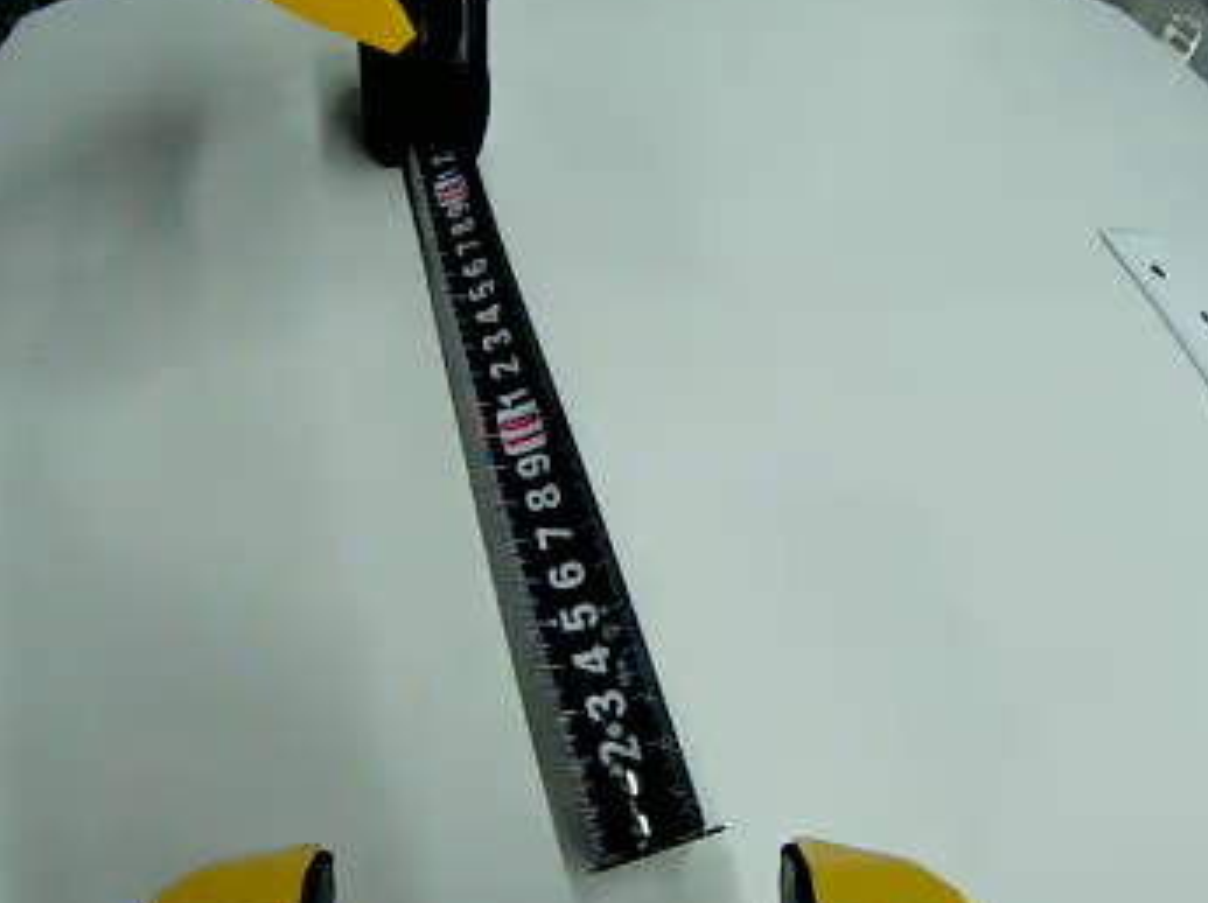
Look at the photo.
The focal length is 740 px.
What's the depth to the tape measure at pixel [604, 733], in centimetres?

It's 14.1 centimetres away.

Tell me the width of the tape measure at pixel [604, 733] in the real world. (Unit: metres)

Maybe 0.027 metres.

